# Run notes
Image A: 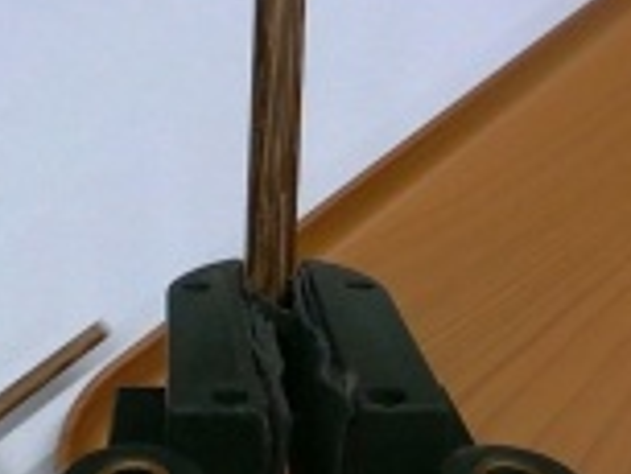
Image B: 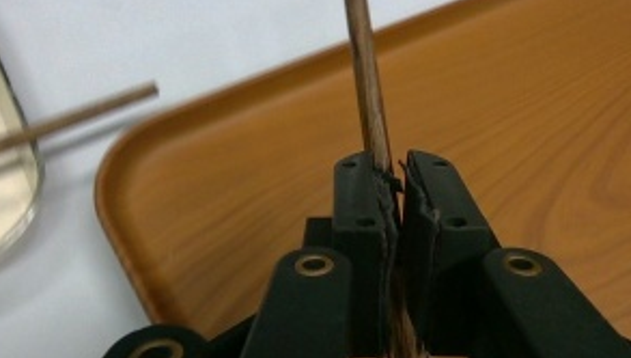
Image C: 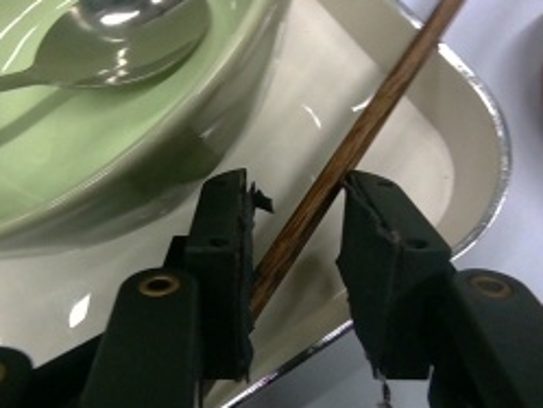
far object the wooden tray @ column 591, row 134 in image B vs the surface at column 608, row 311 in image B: The wooden tray @ column 591, row 134 in image B
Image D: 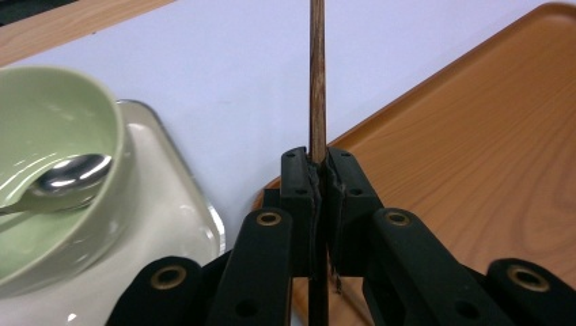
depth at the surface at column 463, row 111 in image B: 0.21 m
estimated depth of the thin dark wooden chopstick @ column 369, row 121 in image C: 0.11 m
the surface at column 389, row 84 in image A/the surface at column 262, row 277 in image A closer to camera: The surface at column 262, row 277 in image A
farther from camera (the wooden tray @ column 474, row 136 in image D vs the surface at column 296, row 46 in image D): The surface at column 296, row 46 in image D
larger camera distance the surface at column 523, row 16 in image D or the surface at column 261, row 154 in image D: The surface at column 523, row 16 in image D
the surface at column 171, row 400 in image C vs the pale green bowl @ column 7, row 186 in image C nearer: The surface at column 171, row 400 in image C
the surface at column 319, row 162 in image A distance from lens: 0.29 m
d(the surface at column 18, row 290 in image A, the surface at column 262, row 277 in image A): 0.16 m
